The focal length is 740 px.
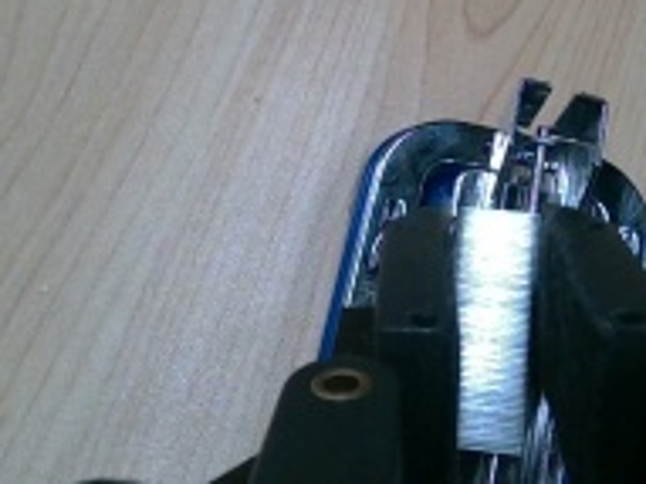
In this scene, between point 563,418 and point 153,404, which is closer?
point 563,418

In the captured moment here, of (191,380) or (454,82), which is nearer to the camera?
(191,380)

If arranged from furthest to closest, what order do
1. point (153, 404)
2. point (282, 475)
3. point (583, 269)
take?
point (153, 404), point (583, 269), point (282, 475)

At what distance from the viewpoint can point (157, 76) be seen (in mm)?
157

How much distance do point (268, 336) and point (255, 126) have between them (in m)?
0.044

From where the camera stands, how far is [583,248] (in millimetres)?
86

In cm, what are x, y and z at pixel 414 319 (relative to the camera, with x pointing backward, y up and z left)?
(-7.8, -0.8, -1.0)

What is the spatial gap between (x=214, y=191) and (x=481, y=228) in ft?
0.220

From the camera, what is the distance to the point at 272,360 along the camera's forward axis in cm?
13.8

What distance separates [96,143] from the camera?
152 mm

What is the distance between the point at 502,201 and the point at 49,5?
0.359ft

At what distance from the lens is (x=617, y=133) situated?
0.506 ft

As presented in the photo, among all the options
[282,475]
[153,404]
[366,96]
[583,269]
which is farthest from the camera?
[366,96]

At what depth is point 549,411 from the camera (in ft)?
0.292

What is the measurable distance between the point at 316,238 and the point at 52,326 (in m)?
0.050

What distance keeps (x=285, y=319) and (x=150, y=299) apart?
25mm

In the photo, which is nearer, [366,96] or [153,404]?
[153,404]

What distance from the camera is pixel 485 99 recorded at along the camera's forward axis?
0.156m

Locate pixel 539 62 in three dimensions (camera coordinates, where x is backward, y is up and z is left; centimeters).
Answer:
(-16.0, 4.0, -4.9)

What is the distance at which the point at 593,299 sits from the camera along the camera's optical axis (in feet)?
0.250

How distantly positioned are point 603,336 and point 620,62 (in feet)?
0.362

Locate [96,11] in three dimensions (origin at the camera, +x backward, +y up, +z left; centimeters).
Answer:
(-16.2, 4.9, 4.7)

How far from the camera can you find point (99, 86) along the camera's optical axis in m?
0.156
